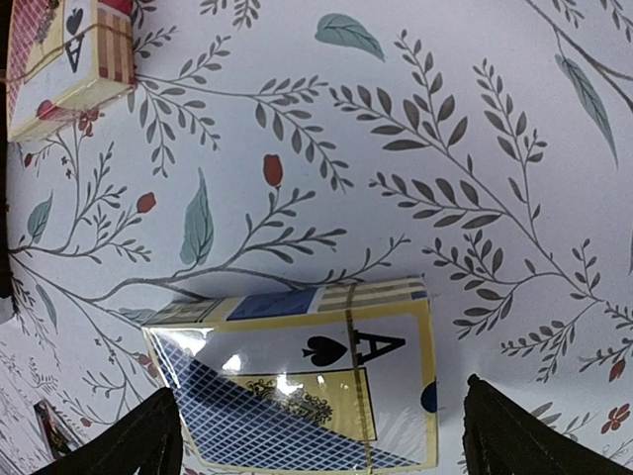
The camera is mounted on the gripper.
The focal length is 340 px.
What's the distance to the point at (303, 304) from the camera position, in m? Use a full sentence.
The depth of the point at (303, 304) is 0.094 metres.

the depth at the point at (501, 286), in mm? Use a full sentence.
Seen from the camera, the point at (501, 286) lies at a depth of 95 millimetres.

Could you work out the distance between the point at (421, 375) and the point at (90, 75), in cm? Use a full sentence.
Taking depth into account, the point at (421, 375) and the point at (90, 75) are 13.7 centimetres apart.

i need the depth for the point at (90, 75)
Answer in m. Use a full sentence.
The depth of the point at (90, 75) is 0.085 metres.

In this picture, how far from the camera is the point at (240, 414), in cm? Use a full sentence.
The depth of the point at (240, 414) is 9.6 centimetres.

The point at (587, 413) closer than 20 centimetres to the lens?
Yes

